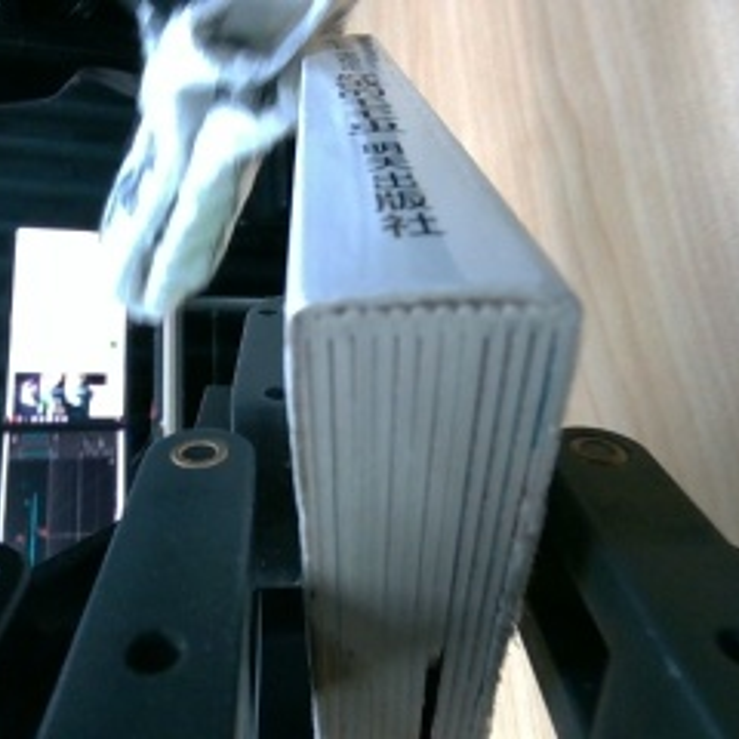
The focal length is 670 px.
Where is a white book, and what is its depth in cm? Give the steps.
Position in the image: (432, 309)
Edges: (287, 386), (568, 386)
Size in the image = 568 - 287 = 281 px
Actual size ≈ 2.4 cm
Depth = focal length · actual size / size in the image = 670 · 2.4 / 281 = 5.7 cm
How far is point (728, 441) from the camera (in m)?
0.18
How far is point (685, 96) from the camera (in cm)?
19.7
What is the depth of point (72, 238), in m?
2.15
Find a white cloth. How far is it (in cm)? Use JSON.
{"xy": [223, 44], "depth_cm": 14.7}
